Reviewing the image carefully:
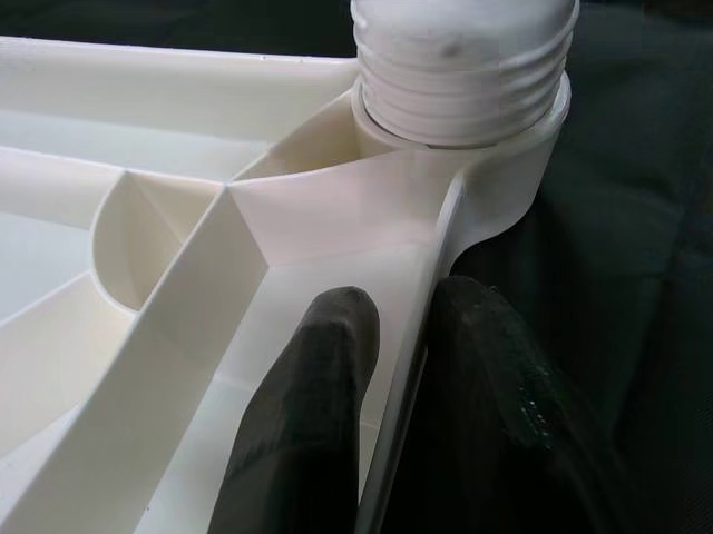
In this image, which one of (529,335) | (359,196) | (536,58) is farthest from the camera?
(359,196)

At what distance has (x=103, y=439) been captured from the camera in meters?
0.100

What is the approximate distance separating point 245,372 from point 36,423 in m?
0.066

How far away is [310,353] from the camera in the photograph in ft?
0.217

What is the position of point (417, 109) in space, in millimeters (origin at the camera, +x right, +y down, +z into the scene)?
(13, -38, 108)

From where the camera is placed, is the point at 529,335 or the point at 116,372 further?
the point at 116,372

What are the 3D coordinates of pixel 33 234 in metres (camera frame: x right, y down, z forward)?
(-0.135, -0.014, 0.182)

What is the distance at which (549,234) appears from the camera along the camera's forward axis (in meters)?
0.145

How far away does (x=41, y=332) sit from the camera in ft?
0.430

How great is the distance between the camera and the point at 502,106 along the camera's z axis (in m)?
0.103

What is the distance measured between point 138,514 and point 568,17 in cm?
15.2

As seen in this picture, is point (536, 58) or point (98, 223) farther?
point (98, 223)

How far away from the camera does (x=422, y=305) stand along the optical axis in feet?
0.294

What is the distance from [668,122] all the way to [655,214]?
0.050m

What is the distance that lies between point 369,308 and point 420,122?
5.1 centimetres

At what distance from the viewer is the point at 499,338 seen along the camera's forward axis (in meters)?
0.068

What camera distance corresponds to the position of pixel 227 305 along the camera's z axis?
13.7 centimetres

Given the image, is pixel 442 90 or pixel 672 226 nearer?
pixel 442 90

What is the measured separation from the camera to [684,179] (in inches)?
6.03

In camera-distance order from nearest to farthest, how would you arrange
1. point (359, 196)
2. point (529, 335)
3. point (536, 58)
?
point (529, 335)
point (536, 58)
point (359, 196)

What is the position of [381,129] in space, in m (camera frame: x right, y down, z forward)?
(0.006, -0.038, 0.124)

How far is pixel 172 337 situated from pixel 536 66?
0.109 metres

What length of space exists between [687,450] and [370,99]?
114 millimetres
